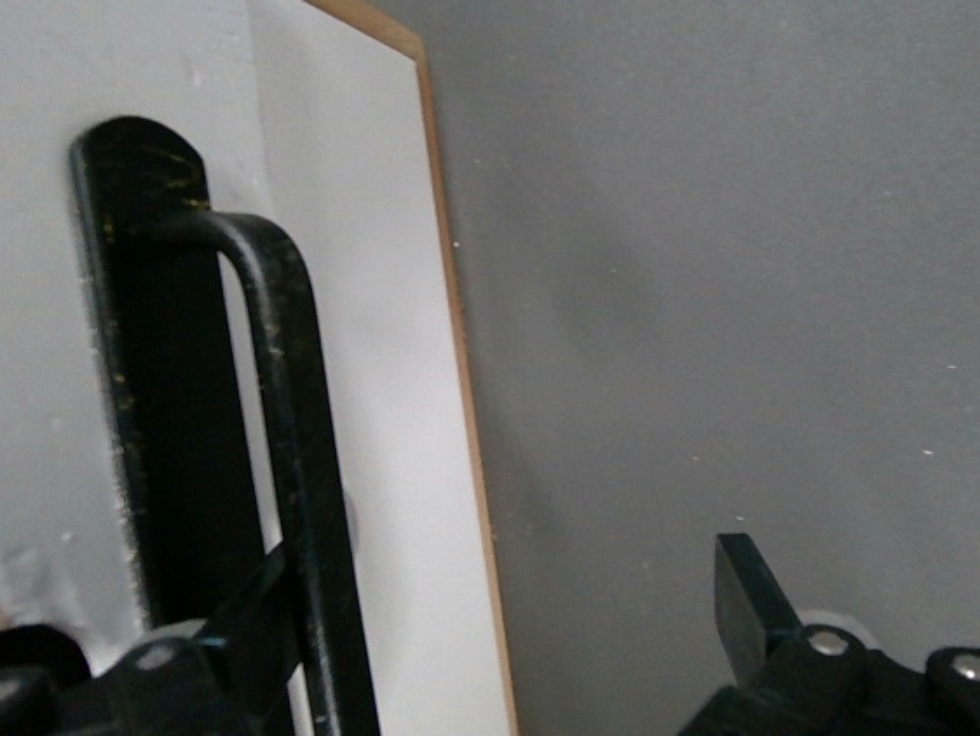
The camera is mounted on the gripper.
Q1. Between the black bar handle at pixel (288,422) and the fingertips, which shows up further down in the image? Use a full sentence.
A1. In the image, the fingertips appear further down.

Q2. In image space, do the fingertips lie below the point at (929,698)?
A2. No.

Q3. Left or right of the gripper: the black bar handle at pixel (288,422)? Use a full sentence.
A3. For alignment with the black bar handle at pixel (288,422), the direction of travel is left.

